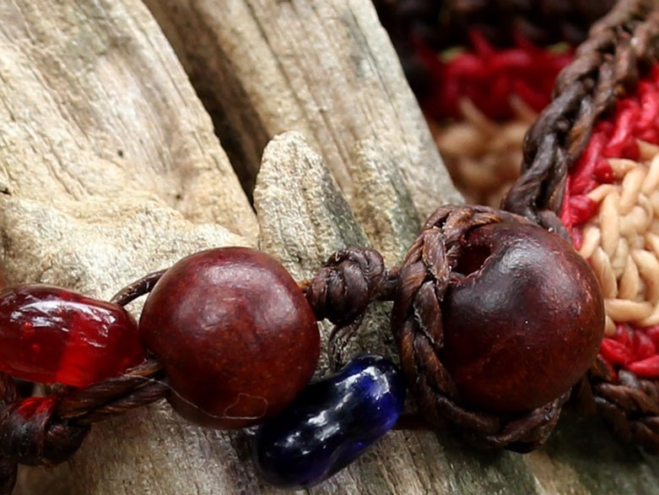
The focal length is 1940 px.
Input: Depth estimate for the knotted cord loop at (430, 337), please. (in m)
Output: 0.123 metres.
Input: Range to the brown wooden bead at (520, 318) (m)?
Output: 0.121 metres.
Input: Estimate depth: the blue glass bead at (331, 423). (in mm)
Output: 121 millimetres.
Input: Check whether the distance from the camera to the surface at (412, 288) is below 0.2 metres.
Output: Yes.
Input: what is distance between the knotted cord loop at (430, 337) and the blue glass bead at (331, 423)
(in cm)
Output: 0.9 centimetres.
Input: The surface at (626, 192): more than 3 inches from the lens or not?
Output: Yes.
